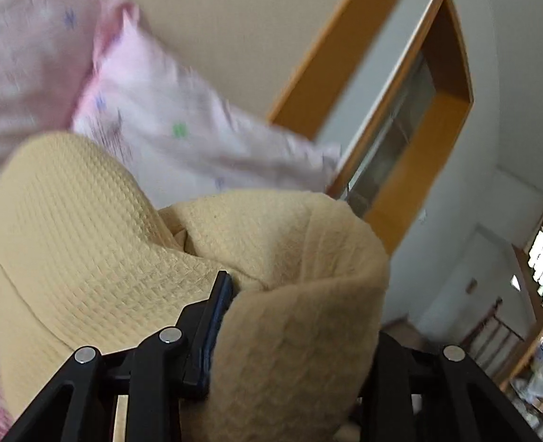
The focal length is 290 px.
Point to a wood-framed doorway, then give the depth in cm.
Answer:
(428,126), 158.7 cm

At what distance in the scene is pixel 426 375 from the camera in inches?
2.52

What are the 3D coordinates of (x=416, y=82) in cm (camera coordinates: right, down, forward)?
(85.0, -79.5, 141.2)

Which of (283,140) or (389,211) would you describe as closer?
(283,140)

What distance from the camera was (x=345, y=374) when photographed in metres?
0.07

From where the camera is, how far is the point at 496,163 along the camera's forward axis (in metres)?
3.20

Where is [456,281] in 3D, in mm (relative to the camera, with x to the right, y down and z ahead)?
(3002, 1014, 3986)

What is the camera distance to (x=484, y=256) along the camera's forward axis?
373.0 cm

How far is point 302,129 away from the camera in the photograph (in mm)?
706

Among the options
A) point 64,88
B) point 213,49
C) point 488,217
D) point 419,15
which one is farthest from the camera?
point 488,217

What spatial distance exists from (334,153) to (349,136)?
0.710 ft

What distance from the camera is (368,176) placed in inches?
62.16

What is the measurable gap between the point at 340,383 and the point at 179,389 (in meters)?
0.04

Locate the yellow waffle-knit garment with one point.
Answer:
(93, 239)

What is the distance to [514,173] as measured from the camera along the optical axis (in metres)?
3.04

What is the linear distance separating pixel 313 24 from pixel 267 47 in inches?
5.70

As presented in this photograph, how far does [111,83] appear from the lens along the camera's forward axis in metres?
0.32

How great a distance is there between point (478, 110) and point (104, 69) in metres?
2.35

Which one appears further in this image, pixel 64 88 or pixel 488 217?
pixel 488 217
